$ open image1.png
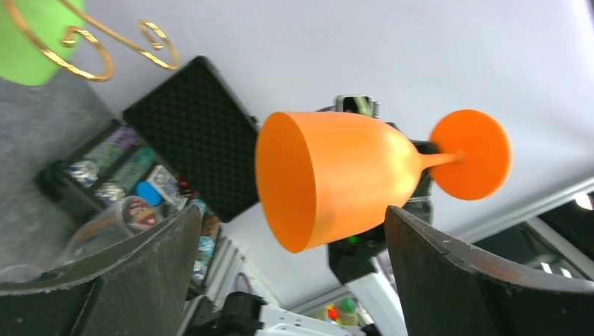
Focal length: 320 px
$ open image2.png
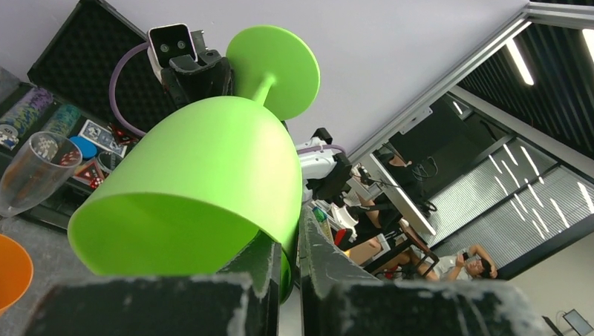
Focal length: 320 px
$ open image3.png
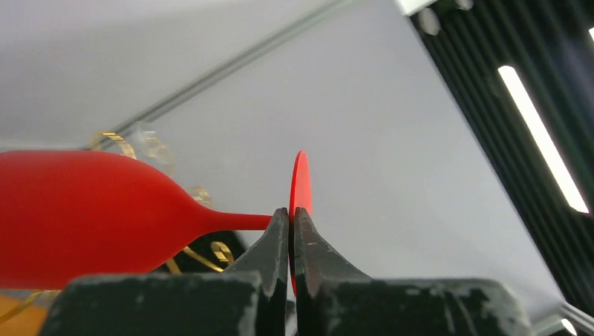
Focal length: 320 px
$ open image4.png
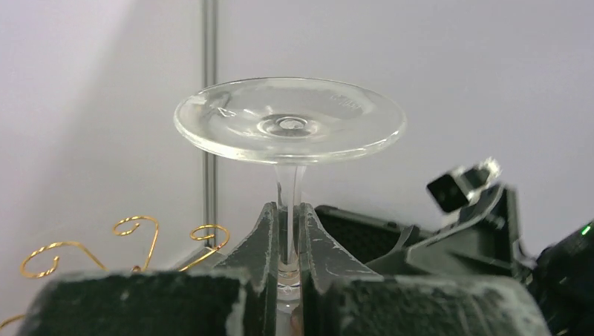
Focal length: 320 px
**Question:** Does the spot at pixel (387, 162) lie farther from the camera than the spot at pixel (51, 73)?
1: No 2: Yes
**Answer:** 2

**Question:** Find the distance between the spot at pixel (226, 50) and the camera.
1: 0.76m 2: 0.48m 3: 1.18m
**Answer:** 1

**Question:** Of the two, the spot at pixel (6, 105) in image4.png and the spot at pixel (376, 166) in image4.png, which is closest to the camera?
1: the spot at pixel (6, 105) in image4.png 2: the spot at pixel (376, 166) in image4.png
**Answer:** 1

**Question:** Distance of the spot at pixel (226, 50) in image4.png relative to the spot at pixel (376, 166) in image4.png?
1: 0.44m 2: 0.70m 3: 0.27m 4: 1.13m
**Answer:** 1

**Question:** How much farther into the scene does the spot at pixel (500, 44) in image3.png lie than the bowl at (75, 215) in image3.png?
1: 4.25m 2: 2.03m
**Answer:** 2

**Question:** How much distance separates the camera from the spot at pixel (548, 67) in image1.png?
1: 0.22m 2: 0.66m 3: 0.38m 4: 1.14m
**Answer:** 2

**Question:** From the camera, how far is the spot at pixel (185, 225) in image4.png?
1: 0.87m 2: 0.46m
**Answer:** 1

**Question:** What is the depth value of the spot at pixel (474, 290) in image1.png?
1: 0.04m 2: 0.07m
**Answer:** 2

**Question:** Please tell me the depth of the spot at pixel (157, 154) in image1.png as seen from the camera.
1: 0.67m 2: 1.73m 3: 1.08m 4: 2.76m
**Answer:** 1

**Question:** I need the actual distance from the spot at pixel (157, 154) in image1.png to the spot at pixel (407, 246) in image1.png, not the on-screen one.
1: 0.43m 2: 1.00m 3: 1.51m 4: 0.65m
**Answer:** 4

